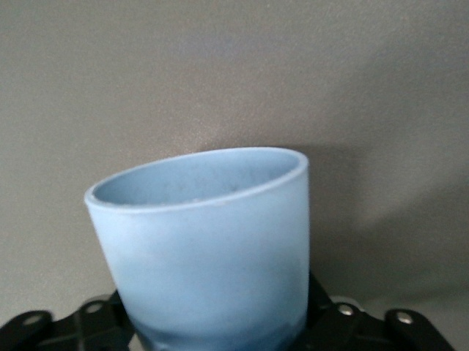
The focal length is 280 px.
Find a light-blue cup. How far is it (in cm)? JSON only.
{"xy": [202, 232], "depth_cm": 8.1}
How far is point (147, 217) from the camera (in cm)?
8.0
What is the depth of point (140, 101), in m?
0.150
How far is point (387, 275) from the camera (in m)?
0.135
